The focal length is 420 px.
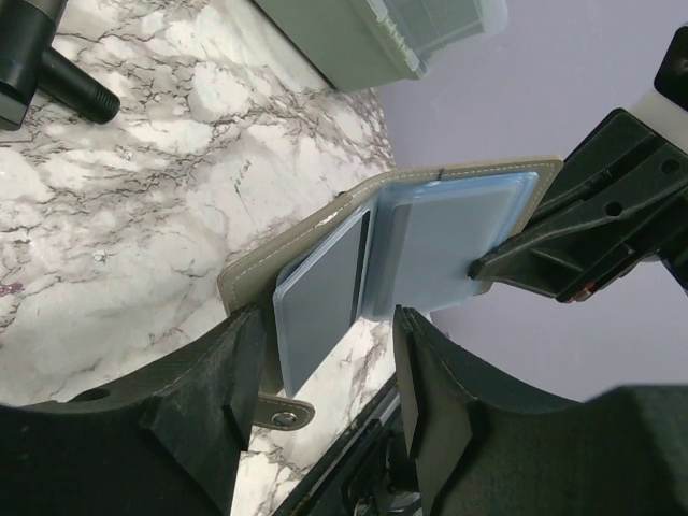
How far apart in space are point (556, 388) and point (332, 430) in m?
0.45

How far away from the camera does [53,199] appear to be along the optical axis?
0.720 ft

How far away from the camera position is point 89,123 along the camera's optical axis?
0.802ft

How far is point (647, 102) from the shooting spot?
238 mm

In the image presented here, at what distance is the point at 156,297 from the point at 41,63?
0.14 m

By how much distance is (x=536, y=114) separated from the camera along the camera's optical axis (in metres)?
0.61

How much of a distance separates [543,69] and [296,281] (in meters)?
0.61

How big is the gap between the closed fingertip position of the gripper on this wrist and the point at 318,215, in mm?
36

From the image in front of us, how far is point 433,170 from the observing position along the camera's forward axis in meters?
0.17

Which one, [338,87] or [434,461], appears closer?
[434,461]

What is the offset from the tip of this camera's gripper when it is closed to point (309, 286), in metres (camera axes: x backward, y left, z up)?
(-0.004, 0.007, 0.010)

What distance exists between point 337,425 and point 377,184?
1.036 ft

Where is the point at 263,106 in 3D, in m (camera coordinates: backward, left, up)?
(-0.400, 0.080, 0.149)

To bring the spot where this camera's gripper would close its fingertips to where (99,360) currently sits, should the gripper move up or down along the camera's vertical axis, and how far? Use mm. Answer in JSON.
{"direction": "down", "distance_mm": 34}

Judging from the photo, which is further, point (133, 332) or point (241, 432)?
point (133, 332)

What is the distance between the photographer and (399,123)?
0.70m

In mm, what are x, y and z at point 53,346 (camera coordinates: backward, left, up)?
(-207, 147, -42)

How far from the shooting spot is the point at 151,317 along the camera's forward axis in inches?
10.15

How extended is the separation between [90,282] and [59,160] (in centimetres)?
6.8

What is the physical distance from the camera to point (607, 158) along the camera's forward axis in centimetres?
22.8

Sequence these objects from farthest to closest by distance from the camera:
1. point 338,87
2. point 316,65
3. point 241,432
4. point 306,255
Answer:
point 338,87, point 316,65, point 306,255, point 241,432

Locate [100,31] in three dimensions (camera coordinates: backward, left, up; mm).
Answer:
(-261, 155, 145)

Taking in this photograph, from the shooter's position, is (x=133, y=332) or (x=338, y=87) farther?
(x=338, y=87)

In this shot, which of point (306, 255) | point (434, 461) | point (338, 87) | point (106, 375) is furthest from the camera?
point (338, 87)

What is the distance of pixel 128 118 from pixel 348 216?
0.635 feet

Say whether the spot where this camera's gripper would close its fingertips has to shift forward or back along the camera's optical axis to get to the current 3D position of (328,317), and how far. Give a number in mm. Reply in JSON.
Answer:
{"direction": "forward", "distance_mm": 37}

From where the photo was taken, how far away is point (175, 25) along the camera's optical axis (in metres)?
0.32
